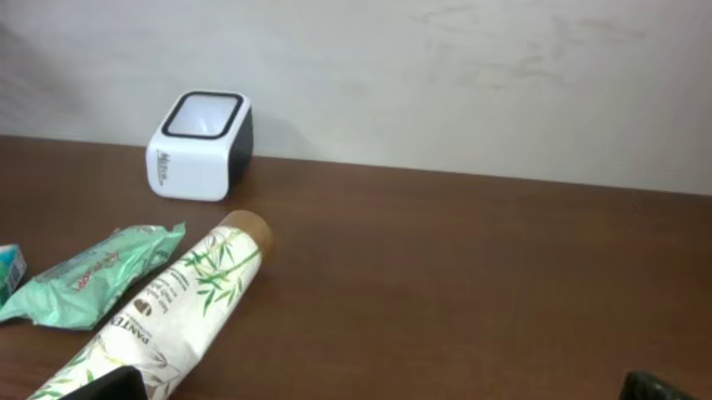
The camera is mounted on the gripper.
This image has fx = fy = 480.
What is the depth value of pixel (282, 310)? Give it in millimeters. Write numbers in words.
three hundred seventy-five millimetres
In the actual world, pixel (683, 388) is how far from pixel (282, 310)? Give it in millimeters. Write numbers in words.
two hundred ninety millimetres
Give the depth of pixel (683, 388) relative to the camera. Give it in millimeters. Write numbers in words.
three hundred nine millimetres
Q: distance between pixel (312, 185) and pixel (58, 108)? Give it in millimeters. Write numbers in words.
three hundred seventy-eight millimetres
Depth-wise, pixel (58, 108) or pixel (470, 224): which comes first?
pixel (470, 224)
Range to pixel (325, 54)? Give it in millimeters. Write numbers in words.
five hundred eighty-seven millimetres
